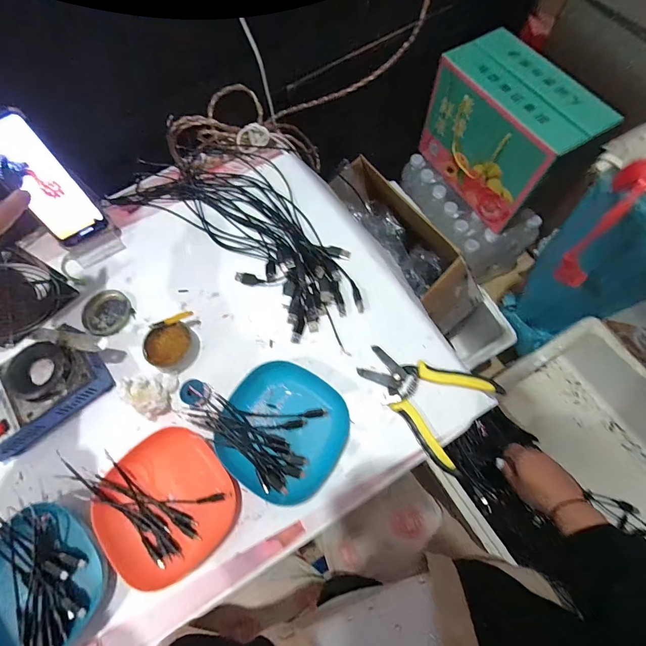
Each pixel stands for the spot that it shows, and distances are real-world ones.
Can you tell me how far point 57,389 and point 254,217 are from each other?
0.340 meters

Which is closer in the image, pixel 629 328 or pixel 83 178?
pixel 83 178

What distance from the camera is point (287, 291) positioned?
1.517 ft

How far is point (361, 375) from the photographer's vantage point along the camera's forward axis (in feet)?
1.383

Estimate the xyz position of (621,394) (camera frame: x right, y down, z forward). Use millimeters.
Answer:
(595, 142, 669)

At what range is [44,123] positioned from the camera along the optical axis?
0.477m

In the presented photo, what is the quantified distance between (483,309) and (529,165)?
11.61 inches

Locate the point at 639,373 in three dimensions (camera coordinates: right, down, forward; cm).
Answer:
(57.7, 9.3, 61.2)

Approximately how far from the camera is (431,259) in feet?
2.183

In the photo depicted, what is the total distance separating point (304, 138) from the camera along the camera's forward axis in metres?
0.622

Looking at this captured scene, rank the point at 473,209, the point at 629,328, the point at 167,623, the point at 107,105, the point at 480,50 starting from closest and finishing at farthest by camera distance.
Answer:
the point at 167,623 < the point at 107,105 < the point at 629,328 < the point at 480,50 < the point at 473,209

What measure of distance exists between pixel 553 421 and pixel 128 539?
80.5cm

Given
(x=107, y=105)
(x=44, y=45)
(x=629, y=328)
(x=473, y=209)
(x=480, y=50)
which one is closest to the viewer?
(x=44, y=45)

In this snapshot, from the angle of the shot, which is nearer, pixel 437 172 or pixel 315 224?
pixel 315 224

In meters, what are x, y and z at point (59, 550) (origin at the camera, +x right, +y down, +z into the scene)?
(-0.285, 0.246, 0.363)

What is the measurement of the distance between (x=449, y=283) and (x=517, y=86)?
1.337 feet

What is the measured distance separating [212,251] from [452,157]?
2.063 feet

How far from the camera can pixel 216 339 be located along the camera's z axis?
45.7cm

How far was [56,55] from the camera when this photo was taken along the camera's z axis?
0.454 m

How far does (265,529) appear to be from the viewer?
36.8 cm

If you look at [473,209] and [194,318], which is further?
[473,209]

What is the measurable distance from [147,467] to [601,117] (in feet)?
2.987

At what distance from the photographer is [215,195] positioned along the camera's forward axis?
21.15 inches
